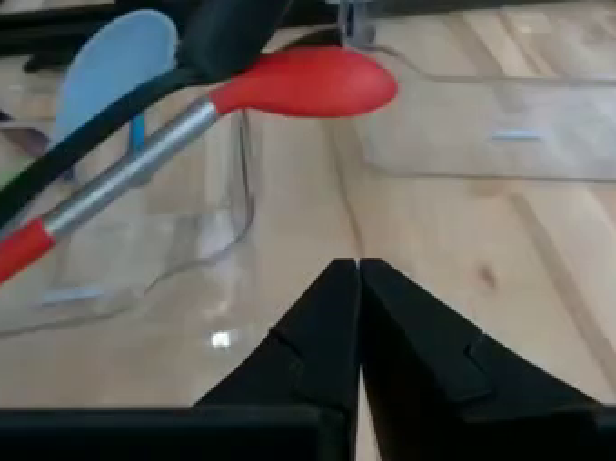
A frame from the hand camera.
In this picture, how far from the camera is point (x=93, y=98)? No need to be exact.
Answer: approx. 331 mm
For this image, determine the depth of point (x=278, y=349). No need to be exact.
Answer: approx. 73 mm
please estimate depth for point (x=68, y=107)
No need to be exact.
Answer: approx. 332 mm
